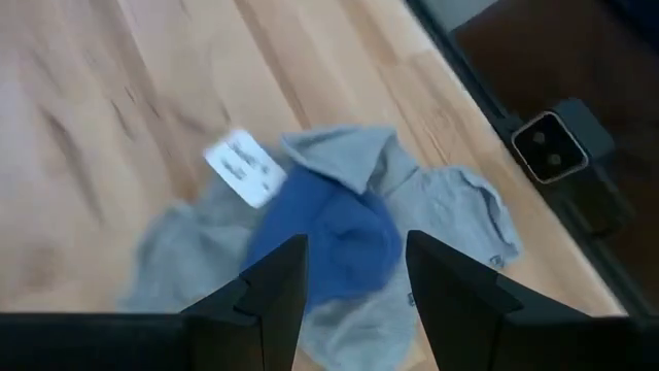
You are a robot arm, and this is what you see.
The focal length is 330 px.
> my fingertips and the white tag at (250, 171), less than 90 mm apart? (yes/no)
No
